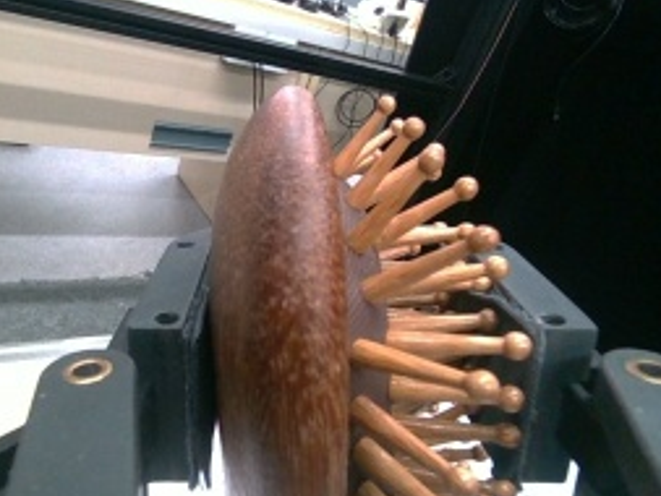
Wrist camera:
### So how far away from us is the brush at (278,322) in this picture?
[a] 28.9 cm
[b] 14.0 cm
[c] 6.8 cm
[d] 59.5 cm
c

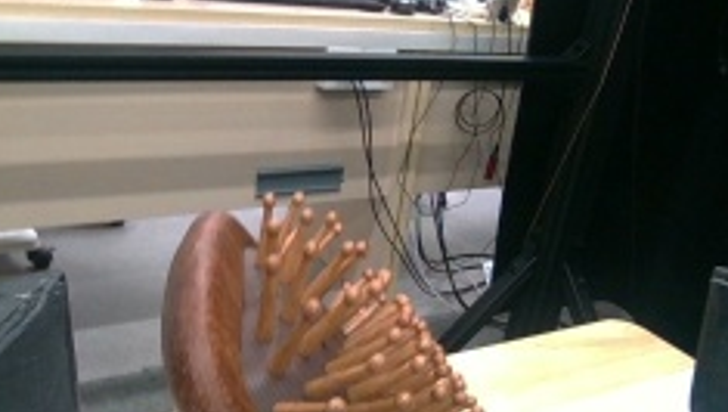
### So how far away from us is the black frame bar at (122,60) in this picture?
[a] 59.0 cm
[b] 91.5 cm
b

